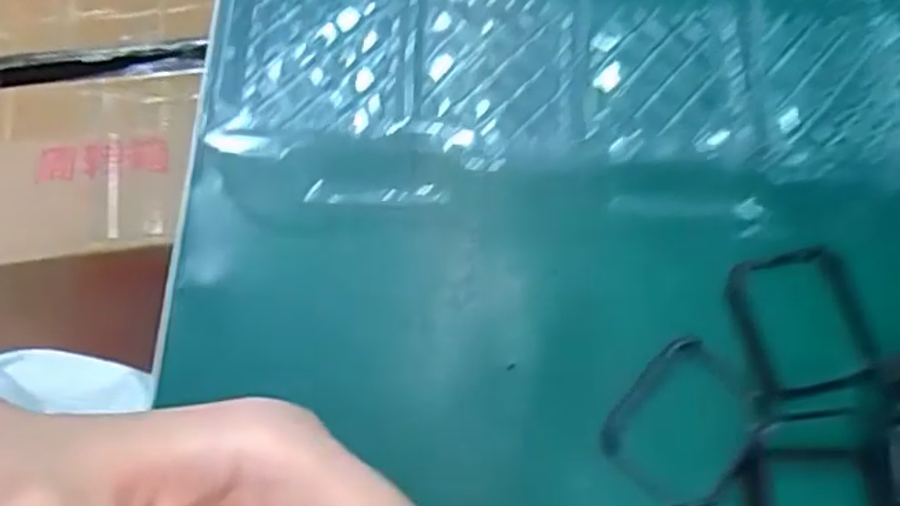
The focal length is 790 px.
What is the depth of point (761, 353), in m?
0.24
